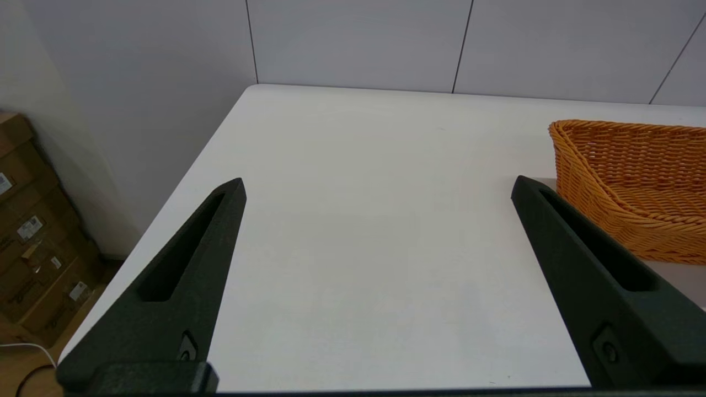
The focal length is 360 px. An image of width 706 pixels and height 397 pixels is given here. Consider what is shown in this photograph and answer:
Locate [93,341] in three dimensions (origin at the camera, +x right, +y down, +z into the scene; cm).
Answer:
(-4.8, 2.5, 6.4)

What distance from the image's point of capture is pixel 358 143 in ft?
1.788

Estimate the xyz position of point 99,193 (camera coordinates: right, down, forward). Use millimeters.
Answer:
(-683, -27, 930)

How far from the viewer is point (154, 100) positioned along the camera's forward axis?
2.419ft

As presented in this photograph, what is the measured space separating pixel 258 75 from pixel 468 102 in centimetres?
41.0

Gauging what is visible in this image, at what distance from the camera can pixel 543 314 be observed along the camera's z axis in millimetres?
337

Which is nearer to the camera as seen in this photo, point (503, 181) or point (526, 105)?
point (503, 181)

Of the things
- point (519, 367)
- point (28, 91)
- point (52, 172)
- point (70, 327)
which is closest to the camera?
point (519, 367)

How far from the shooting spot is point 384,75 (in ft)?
2.248

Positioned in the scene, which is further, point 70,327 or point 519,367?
point 70,327

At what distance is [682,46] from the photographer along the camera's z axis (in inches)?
25.41

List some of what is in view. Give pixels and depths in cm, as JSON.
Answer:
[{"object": "basket", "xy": [634, 181], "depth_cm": 48.9}]

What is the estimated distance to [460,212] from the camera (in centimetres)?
43.9

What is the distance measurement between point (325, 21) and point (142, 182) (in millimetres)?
617

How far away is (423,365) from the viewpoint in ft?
0.960

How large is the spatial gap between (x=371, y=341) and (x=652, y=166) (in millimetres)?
455

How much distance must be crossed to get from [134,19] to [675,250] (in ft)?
2.805

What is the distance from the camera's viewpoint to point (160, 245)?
366 mm
